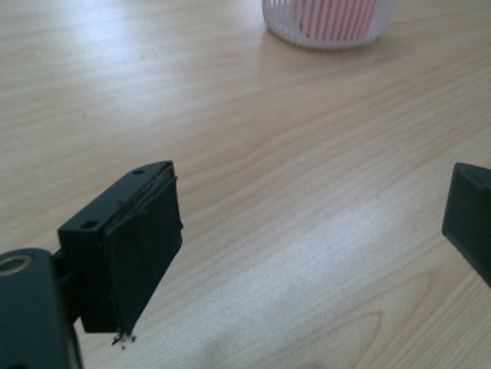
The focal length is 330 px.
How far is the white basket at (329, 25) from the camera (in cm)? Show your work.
Real size: about 10.9 cm
Opposite edges: (267, 24), (384, 24)
Size in the image = 384 - 267 = 117 px
Depth = focal length * real size / size in the image = 330 * 10.9 / 117 = 30.7 cm
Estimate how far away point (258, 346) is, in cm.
14.7
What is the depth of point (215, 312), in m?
0.154
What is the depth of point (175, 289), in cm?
15.8
